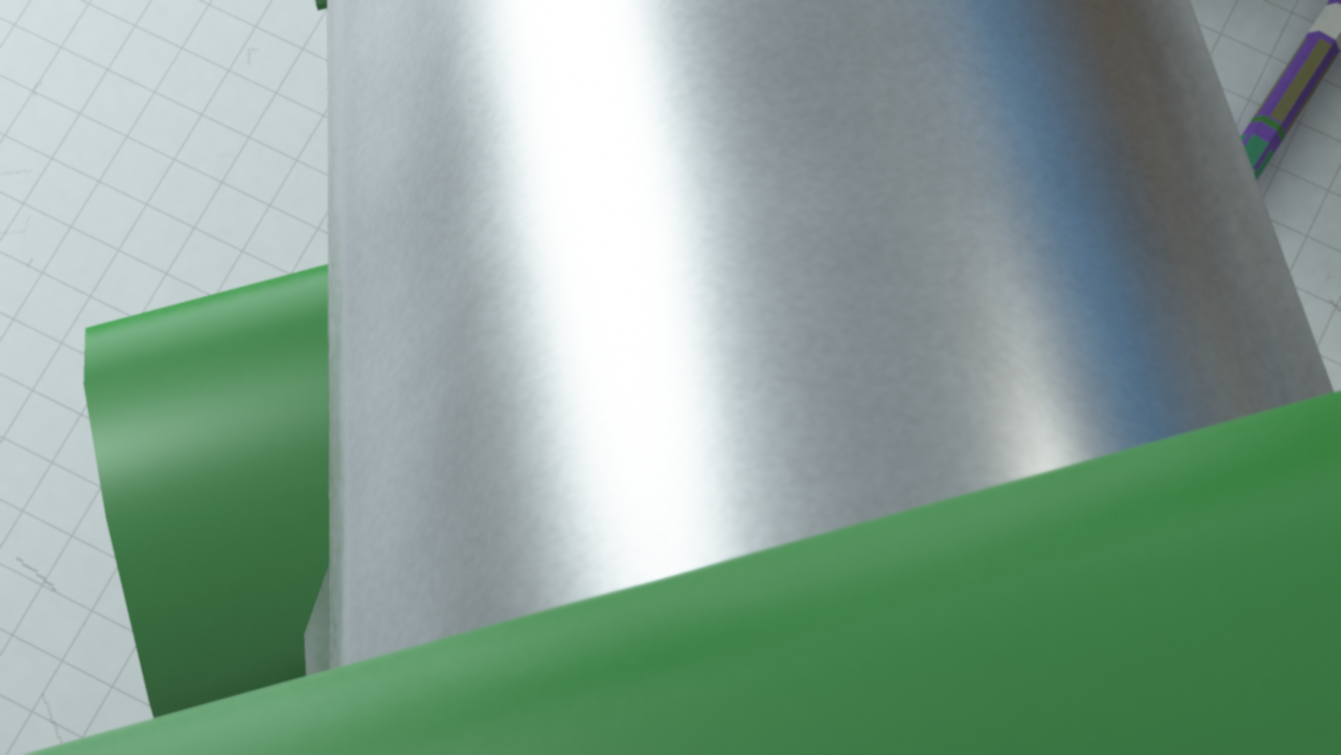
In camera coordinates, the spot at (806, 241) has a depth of 208 mm.
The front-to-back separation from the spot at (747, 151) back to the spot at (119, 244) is 420 mm.
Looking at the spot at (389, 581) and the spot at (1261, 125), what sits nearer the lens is the spot at (389, 581).
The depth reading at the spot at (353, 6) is 268 mm.
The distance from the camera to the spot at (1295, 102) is 638 mm.
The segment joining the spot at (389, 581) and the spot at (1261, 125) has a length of 454 mm.
